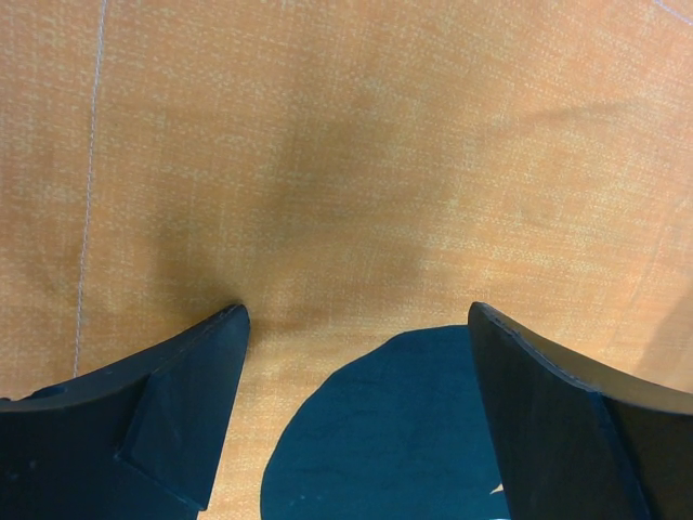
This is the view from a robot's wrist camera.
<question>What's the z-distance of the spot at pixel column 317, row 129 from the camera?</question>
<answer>13.2cm</answer>
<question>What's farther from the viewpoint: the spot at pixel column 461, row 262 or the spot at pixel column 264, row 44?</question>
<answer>the spot at pixel column 461, row 262</answer>
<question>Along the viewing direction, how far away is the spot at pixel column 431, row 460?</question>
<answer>20.7cm</answer>
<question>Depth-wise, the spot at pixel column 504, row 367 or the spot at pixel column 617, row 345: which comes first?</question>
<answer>the spot at pixel column 504, row 367</answer>
